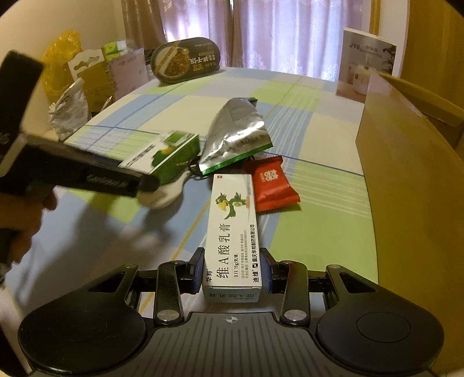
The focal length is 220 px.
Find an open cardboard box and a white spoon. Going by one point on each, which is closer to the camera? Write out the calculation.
Open cardboard box: pixel (412, 185), depth ~ 12.3 cm
White spoon: pixel (162, 195), depth ~ 23.1 cm
Compare the depths: 12.3 < 23.1
Closer: open cardboard box
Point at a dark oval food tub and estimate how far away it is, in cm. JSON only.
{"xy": [185, 61], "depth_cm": 52.0}
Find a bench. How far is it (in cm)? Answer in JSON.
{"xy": [307, 229], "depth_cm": 20.2}
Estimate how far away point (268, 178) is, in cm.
22.6
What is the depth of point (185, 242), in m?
0.20
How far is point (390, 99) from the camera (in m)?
0.16
